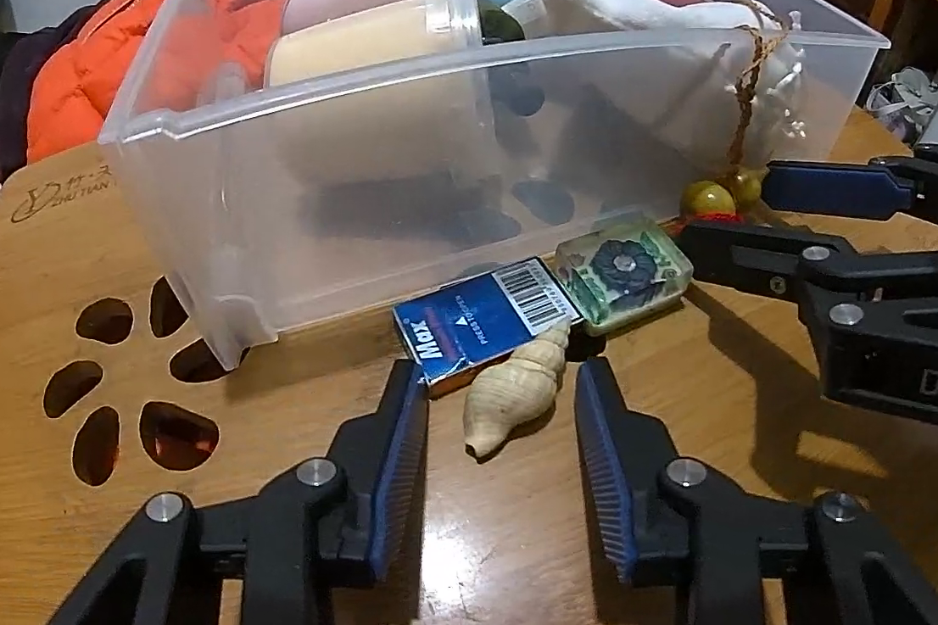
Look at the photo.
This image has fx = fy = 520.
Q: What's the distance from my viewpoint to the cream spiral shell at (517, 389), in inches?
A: About 4.7 in
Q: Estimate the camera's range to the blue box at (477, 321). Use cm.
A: About 13.7 cm
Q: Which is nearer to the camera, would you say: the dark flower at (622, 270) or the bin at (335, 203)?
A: The bin
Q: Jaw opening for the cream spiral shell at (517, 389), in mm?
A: About 16 mm
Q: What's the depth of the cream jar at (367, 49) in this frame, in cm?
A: About 13.8 cm
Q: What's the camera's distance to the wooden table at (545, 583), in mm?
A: About 96 mm
